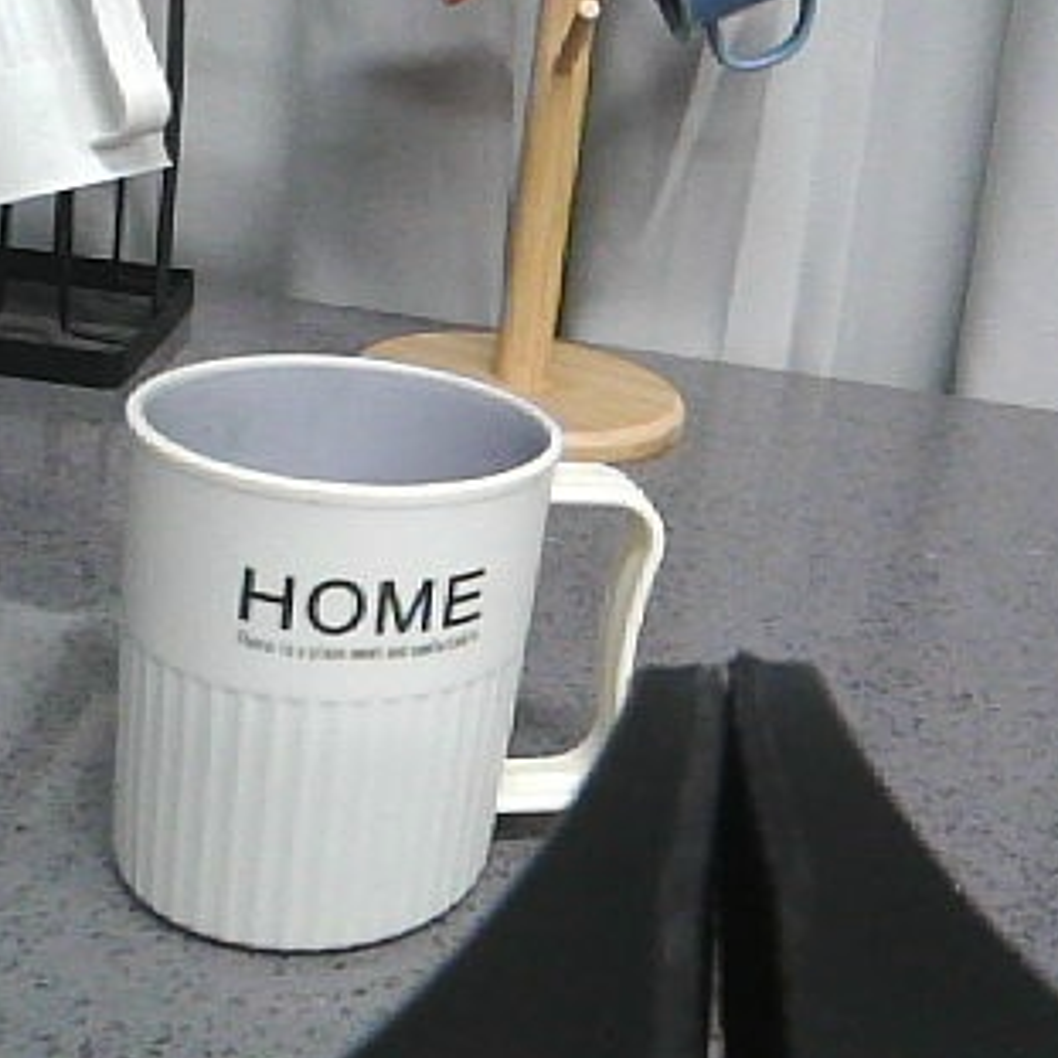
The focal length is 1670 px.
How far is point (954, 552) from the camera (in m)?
0.598
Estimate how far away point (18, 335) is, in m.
0.622
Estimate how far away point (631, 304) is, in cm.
78.7
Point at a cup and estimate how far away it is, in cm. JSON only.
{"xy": [331, 508], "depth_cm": 29.2}
